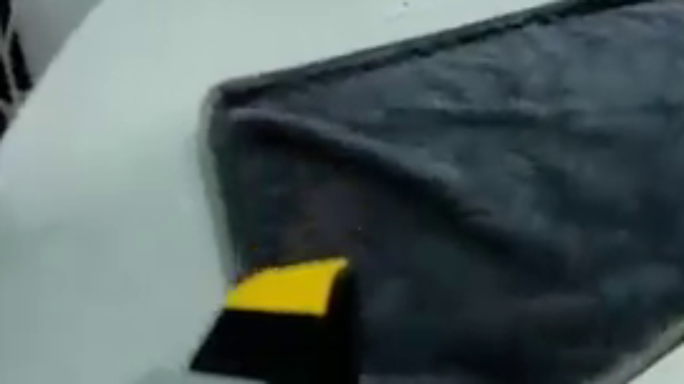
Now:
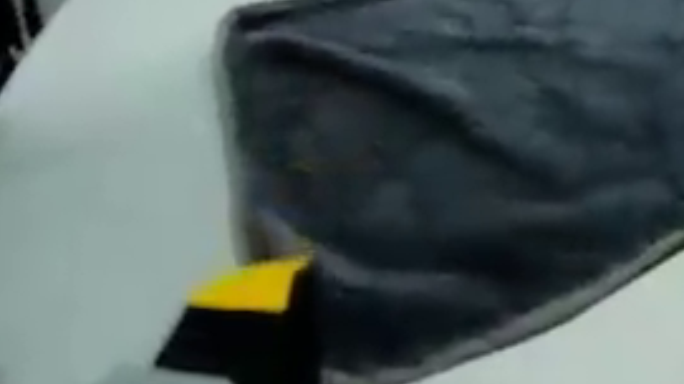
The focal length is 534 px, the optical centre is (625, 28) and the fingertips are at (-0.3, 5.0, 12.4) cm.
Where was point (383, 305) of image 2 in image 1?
out of view
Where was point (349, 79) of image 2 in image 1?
[340, 163]
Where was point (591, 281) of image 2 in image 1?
[601, 375]
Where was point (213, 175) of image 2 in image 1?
[204, 265]
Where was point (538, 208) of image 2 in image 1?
[541, 300]
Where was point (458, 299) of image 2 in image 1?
out of view
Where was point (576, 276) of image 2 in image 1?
[584, 372]
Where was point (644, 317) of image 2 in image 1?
out of view
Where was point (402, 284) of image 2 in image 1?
out of view
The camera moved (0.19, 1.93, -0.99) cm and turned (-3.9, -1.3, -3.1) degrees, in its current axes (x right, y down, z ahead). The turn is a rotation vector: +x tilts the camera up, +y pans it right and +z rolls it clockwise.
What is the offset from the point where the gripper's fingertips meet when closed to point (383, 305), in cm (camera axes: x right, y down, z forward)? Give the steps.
Same point in image 1: out of view, so can't triangulate
Estimated depth ≈ 15.6 cm
Right of the camera ≈ -8.6 cm
Down from the camera ≈ 9.8 cm
From the fingertips = (right, down, depth) − fingertips = (-8.6, 9.8, 15.6) − (-0.3, 5.0, 12.4) = (-8.3, 4.8, 3.2) cm
If I closed now, would that point be between the fingertips? no
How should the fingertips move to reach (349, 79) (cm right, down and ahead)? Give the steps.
Same point in image 1: (340, 163)
Lens distortion: too large to triangulate
Estimated depth ≈ 28.6 cm
Right of the camera ≈ -16.4 cm
Down from the camera ≈ 3.0 cm
From the fingertips = (right, down, depth) − fingertips = (-16.4, 3.0, 28.6) − (-0.3, 5.0, 12.4) = (-16.1, -2.0, 16.2) cm
If I closed now, would that point be between the fingertips? no
